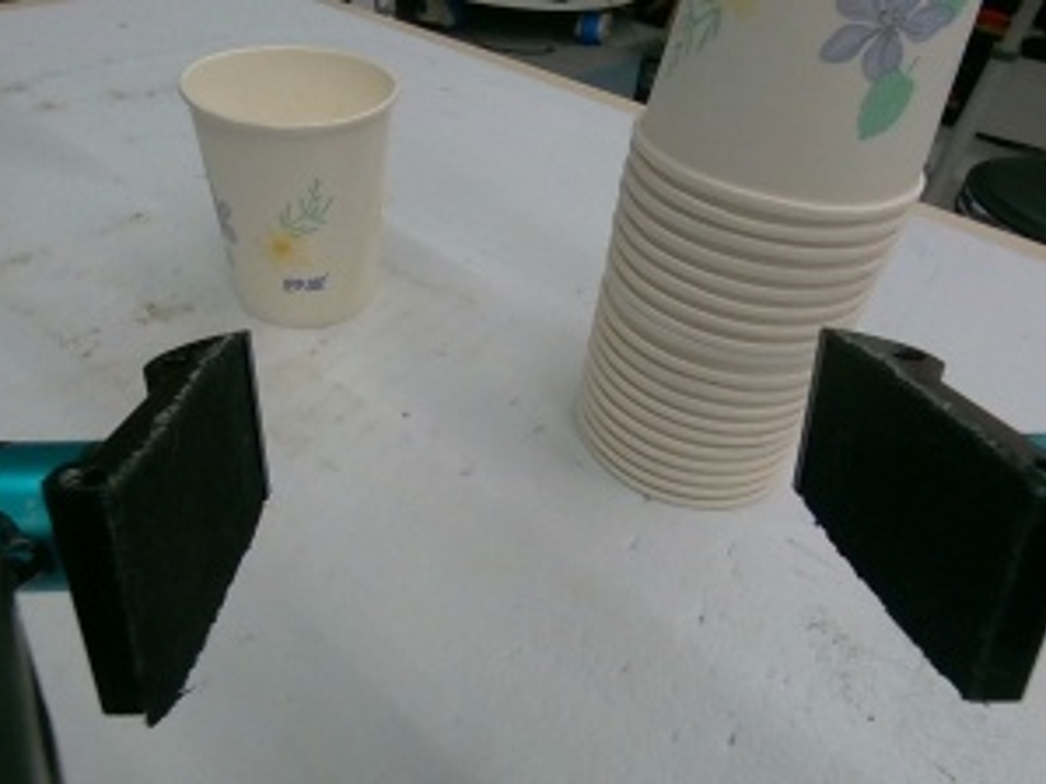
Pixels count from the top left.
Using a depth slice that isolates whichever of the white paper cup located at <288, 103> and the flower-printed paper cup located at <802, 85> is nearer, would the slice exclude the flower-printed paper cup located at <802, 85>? no
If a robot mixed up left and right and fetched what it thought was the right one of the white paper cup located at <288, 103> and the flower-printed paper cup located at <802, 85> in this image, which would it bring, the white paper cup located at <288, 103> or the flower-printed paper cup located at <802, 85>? the white paper cup
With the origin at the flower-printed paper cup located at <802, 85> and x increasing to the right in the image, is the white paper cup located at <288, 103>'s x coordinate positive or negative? negative
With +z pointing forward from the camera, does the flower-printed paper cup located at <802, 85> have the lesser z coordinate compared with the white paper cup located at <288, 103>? yes
